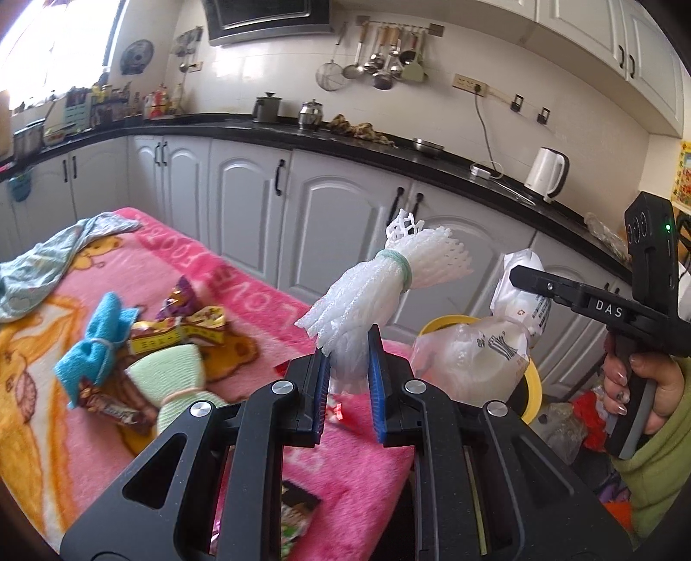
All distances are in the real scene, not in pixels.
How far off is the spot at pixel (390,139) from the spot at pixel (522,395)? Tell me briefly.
roughly 1.140 metres
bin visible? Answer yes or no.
Yes.
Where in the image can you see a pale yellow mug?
This image doesn't seem to have a pale yellow mug in it.
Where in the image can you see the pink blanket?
(268,302)
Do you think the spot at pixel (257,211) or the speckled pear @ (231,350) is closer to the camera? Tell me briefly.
This photo doesn't show any speckled pear.
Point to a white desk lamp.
I can't answer that: there isn't a white desk lamp in the photo.
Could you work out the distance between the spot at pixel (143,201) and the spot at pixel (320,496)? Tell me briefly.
That's roughly 1.706 metres.
